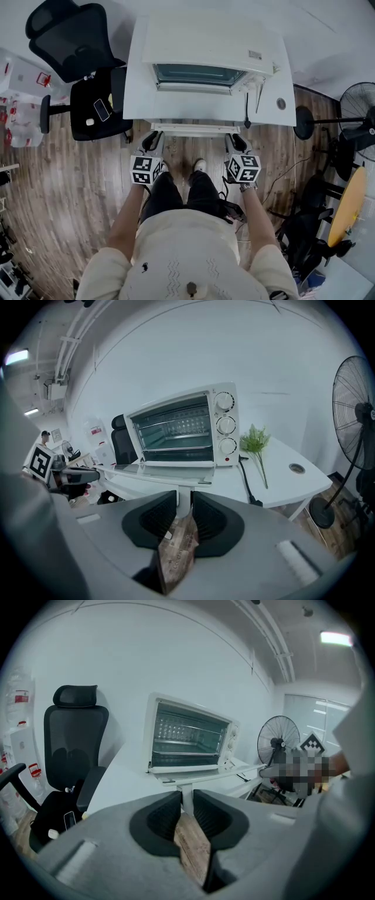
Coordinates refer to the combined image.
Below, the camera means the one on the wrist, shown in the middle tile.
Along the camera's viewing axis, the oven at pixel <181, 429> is 53.3 centimetres out.
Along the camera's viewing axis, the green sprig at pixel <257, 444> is 31.8 centimetres out.
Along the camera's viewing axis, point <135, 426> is 35.5 centimetres out.
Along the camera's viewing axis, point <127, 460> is 85.6 centimetres out.
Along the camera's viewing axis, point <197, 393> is 21.9 centimetres out.
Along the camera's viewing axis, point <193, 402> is 26.0 centimetres out.
